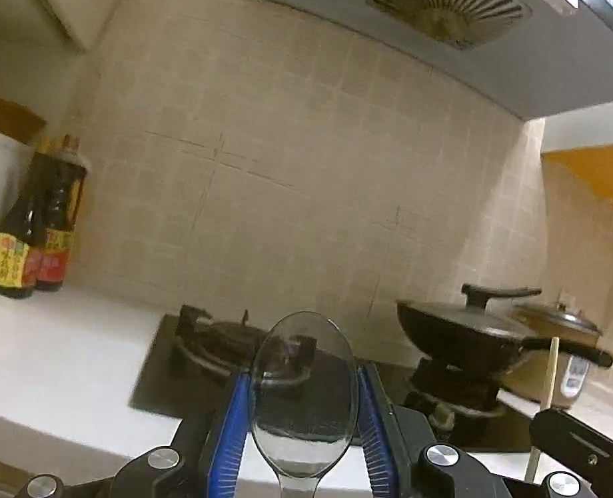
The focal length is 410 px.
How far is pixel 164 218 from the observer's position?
2.764 ft

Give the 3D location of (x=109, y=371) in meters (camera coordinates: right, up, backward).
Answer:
(-0.235, -0.142, -0.434)

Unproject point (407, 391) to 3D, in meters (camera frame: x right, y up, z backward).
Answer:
(0.183, -0.255, -0.694)

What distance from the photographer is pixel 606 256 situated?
1205mm

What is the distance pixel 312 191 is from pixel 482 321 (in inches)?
18.36

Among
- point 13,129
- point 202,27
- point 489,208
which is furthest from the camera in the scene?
point 489,208

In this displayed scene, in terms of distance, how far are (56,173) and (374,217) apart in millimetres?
696

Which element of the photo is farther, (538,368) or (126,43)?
(538,368)

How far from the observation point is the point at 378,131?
95.6 cm

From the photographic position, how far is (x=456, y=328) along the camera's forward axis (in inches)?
25.27

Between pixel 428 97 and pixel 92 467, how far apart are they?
1.04 metres

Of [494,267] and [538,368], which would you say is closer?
[538,368]

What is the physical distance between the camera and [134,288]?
2.726 feet

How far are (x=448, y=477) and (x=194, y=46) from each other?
96.1 cm

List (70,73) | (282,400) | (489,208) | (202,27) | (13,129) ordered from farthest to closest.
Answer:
(489,208), (202,27), (70,73), (13,129), (282,400)

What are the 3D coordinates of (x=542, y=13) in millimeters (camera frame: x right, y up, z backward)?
(466, 482, -622)

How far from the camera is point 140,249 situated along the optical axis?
83.2cm

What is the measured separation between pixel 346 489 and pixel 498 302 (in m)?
0.86

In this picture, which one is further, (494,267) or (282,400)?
(494,267)

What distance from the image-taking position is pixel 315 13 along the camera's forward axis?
888mm

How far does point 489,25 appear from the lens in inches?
29.20

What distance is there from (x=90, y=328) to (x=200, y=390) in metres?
0.23

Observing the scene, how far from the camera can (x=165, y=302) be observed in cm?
85.0
